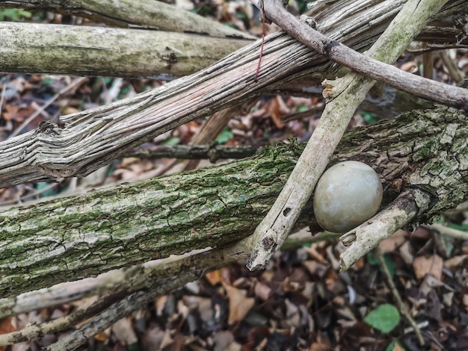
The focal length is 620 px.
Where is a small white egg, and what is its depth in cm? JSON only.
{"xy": [347, 196], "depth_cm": 48.9}
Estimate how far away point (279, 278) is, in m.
0.77
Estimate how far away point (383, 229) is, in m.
0.47
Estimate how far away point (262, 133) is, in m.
0.93
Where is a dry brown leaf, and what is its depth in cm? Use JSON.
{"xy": [238, 304], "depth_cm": 74.8}
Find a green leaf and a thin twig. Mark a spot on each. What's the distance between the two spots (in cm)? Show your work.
Green leaf: at (383, 318), depth ≈ 69.8 cm
Thin twig: at (194, 151), depth ≈ 68.3 cm
Gap across the image ≈ 28.4 cm
Depth gap = 69.8 - 68.3 = 1.5 cm
Total distance = sqrt(gap across the image^2 + depth gap^2) = sqrt(28.4^2 + 1.5^2) = 28.4 cm
